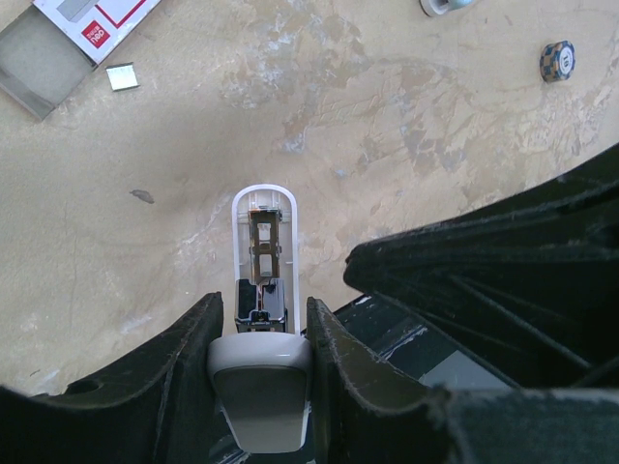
**Which sits closer to the camera, the surface at column 594, row 212 or the blue-and-white poker chip at column 557, row 60, in this frame?**
The surface at column 594, row 212.

**Give me the range from the camera to the metal staple channel at column 264, row 246. No need to be exact.**
7 inches.

**Camera distance of the white plastic stapler at column 262, row 388? No need to be exact.**
4 inches.

